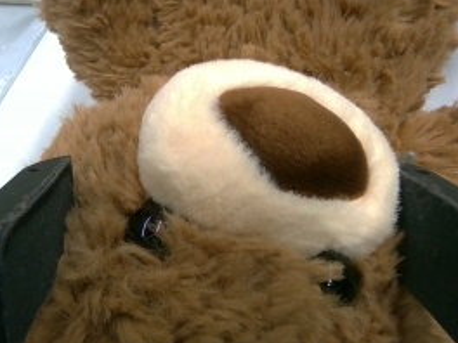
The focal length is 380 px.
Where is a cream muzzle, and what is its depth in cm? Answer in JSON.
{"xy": [193, 156], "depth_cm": 8.2}
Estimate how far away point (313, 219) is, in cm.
8.0
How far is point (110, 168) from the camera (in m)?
0.10
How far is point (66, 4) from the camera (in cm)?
13.4
